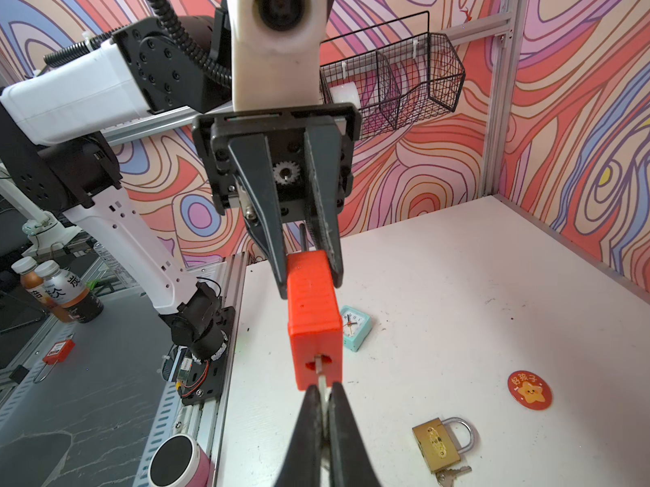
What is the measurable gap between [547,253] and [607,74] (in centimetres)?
30.5

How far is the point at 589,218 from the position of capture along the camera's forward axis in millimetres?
549

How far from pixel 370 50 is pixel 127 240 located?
1.872 feet

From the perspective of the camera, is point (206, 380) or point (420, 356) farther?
point (206, 380)

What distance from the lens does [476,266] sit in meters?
0.578

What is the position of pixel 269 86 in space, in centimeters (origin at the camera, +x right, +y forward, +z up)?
(-3.0, 14.6, 7.9)

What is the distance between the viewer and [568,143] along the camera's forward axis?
562 millimetres

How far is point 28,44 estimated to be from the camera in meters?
0.509

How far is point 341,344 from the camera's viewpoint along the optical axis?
0.103 meters

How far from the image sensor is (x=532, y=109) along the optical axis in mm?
625

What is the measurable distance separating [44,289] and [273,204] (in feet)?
2.768

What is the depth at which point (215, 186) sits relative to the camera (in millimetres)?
185

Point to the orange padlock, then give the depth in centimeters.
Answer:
[313, 333], 9.8 centimeters

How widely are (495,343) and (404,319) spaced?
0.479 feet

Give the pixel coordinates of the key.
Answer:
[321,378]

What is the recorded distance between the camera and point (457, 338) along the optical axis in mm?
466

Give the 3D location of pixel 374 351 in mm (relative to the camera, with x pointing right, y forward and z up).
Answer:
(86, 479, -177)

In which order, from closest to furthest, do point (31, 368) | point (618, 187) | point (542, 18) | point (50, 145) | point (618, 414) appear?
point (50, 145) → point (618, 414) → point (618, 187) → point (542, 18) → point (31, 368)

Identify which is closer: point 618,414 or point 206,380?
point 618,414
